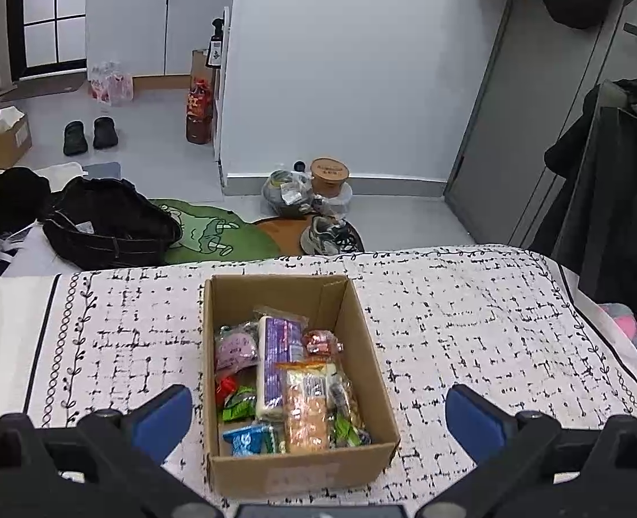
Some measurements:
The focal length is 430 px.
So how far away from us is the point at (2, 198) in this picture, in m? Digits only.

1.126

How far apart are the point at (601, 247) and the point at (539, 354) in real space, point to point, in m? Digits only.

0.223

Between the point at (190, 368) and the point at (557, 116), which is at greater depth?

point at (557, 116)

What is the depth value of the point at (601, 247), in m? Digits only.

0.576

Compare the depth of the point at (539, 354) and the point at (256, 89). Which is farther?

point at (256, 89)

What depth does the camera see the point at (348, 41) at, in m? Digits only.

1.318

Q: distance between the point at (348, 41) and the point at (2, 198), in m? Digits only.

1.273

